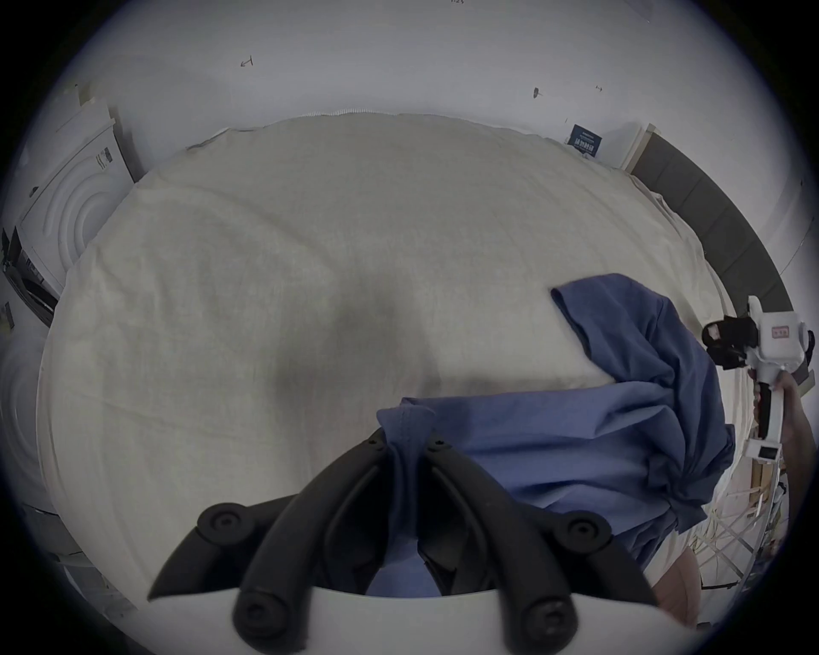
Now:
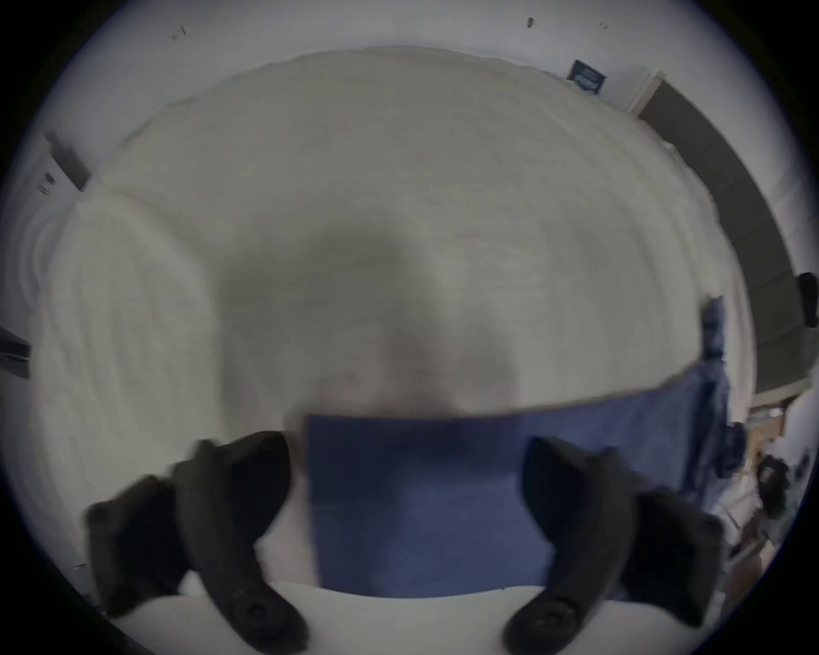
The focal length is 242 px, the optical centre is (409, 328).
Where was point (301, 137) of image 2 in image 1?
[370, 188]
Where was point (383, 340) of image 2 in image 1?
[422, 299]
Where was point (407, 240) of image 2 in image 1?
[437, 254]
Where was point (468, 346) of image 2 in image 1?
[471, 309]
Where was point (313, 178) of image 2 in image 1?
[381, 216]
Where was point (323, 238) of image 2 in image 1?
[389, 247]
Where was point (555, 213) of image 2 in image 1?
[532, 246]
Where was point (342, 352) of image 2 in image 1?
[399, 303]
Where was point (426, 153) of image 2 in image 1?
[450, 209]
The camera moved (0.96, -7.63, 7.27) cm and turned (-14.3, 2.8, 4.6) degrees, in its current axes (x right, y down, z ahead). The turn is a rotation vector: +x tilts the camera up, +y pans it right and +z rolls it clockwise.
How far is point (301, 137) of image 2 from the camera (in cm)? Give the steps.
Match in image 1: (370, 188)
Lens distortion: too large to triangulate
Estimated depth ~ 14.3 cm
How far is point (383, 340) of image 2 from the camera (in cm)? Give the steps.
Match in image 1: (422, 299)
Lens distortion: small
Without the rotation = (422, 299) rotated by (14.3, -2.8, -4.6) degrees = (406, 234)
Parallax in y = 234 - 340 = -106 px
Pixels from centre = 234 - 328 = -94 px
Depth = (focal length * move down - pixels from centre * move ahead) / parallax = (242 * (-7.63) - (-94) * 7.27) / (-106) = (-1846.46 - (-683.38)) / (-106) = -1163.08 / (-106) = 11.0 cm
